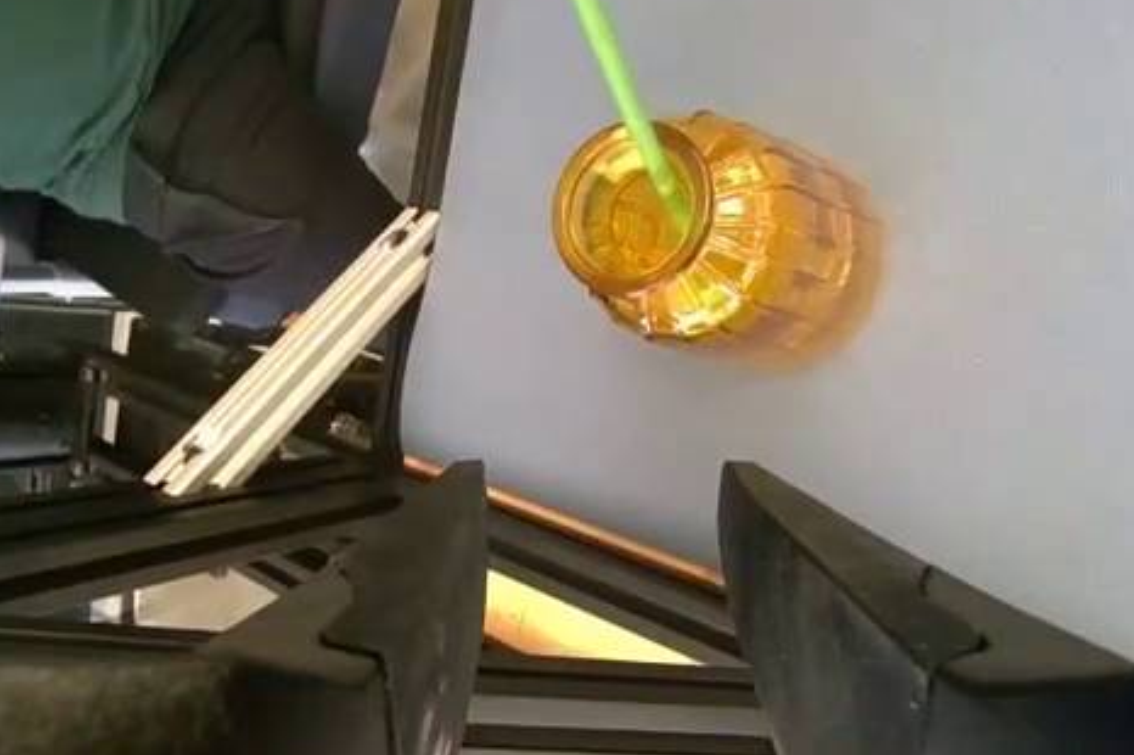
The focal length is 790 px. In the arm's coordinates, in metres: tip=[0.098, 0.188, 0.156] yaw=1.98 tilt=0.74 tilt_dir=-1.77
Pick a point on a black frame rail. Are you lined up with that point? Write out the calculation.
Black frame rail: at (59, 534)
Where the gripper would land if lowered straight down: (876, 443)
Gap right in the image ≈ -0.184 m
Gap up in the image ≈ -0.026 m
Image right, in the arm's axes = (cos(yaw), sin(yaw)) = (cos(1.98), sin(1.98)) = (-0.398, 0.917)
Image up, in the arm's axes = (-sin(yaw), cos(yaw)) = (-0.917, -0.398)
Move = gap right · image right + gap up · image up = -0.184 · (-0.398, 0.917) + (-0.026) · (-0.917, -0.398) = (0.097, -0.158) m
Goal = tip + move = (0.098, 0.188) + (0.097, -0.158) = (0.195, 0.030) m
Distance to move = √(0.097² + (-0.158)²) = 0.185 m
Lined up (within 0.02 m)? 0.185 ≥ 0.02, so no
